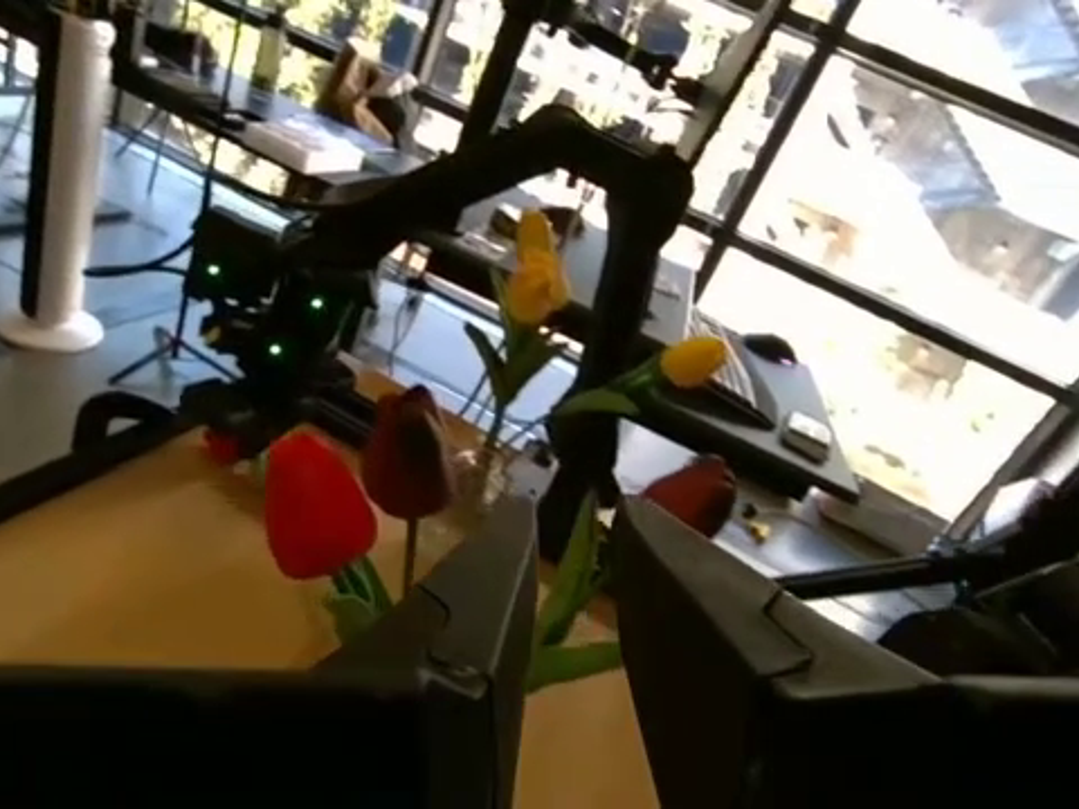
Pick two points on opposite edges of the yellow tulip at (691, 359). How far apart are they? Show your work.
Actual span ≈ 4.2 cm
Edge pixels: (671, 380), (713, 338)
Apparent span = √((713 - 671)² + (380 - 338)²) = 59 px
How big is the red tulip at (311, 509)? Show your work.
Actual span ≈ 4.5 cm
Edge pixels: (281, 440), (339, 570)
Apparent span = √((339 - 281)² + (570 - 440)²) = 142 px
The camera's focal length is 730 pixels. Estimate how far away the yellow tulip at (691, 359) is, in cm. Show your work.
Distance = focal length × actual span / apparent span = 730 × 4.2 / 59 = 52.0 cm
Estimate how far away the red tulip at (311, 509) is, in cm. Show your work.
Distance = focal length × actual span / apparent span = 730 × 4.5 / 142 = 23.1 cm
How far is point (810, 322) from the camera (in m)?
3.334
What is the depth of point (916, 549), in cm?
331.3
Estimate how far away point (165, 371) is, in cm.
228.4
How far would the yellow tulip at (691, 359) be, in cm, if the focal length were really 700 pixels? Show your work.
Distance = focal length × actual span / apparent span = 700 × 4.2 / 59 = 49.8 cm
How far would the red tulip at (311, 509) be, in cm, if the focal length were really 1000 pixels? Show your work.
Distance = focal length × actual span / apparent span = 1000 × 4.5 / 142 = 31.7 cm
